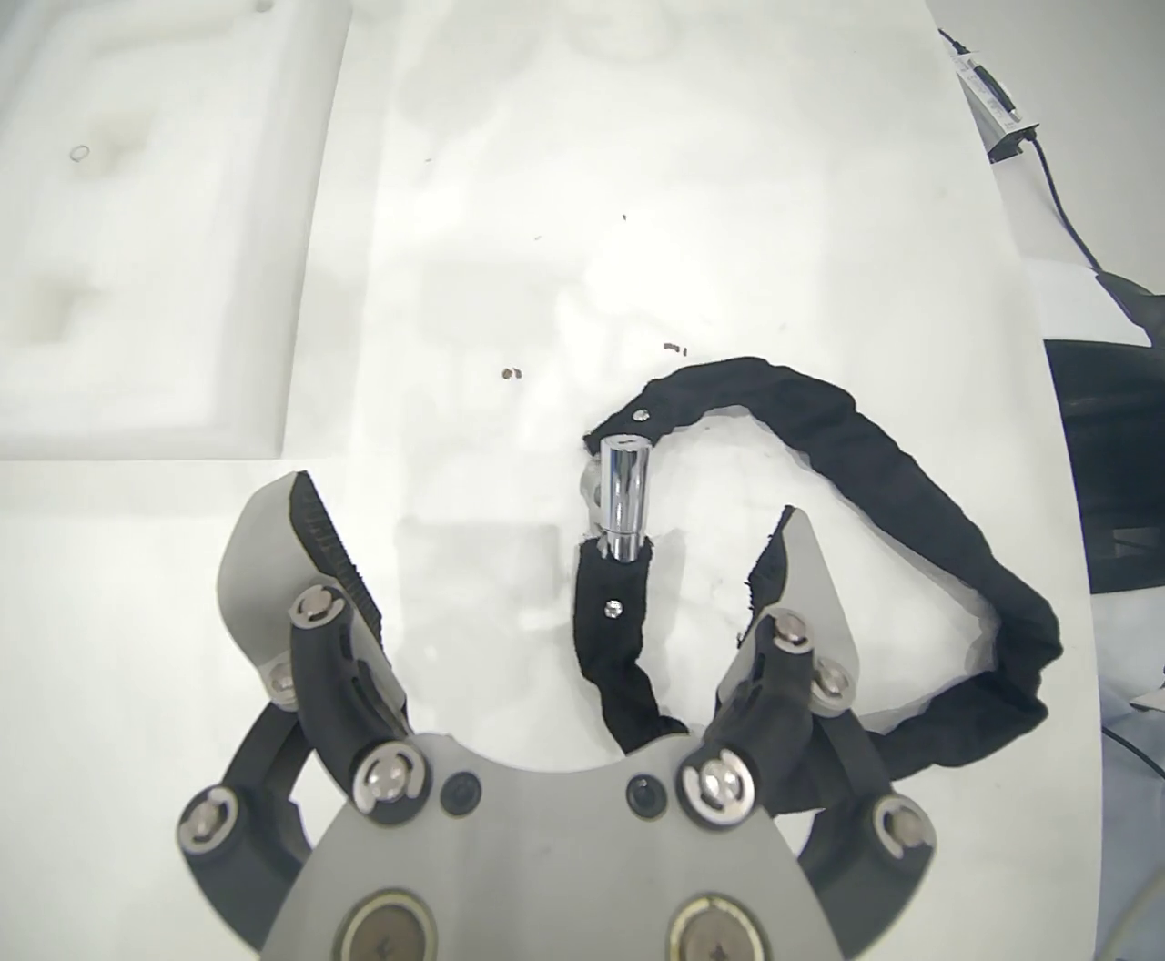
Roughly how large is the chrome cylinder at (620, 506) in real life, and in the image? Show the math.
True span ≈ 4.8 cm
Edges: (616, 559), (626, 434)
Span in the image = sqrt((626 - 616)^2 + (559 - 434)^2) = 125 px
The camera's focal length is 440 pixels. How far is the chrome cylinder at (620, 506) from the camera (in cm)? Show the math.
Distance = focal length * true span / span in the image = 440 * 4.8 / 125 = 16.9 cm
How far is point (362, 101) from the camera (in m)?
0.24
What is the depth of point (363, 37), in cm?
24.5
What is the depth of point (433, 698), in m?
0.18
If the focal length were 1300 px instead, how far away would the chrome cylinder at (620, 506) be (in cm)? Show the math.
Distance = focal length * true span / span in the image = 1300 * 4.8 / 125 = 49.9 cm
